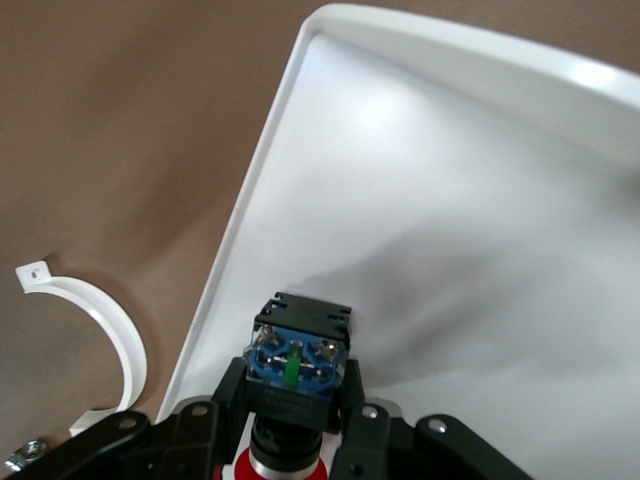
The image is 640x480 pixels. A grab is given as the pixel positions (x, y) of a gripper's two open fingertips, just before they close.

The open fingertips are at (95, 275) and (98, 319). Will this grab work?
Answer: Yes

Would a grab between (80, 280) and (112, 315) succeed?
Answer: No

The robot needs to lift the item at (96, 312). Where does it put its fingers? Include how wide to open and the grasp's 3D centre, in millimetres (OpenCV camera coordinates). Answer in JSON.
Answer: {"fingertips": [[97, 327], [102, 272]], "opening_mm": 60, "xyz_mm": [-212, 56, 365]}

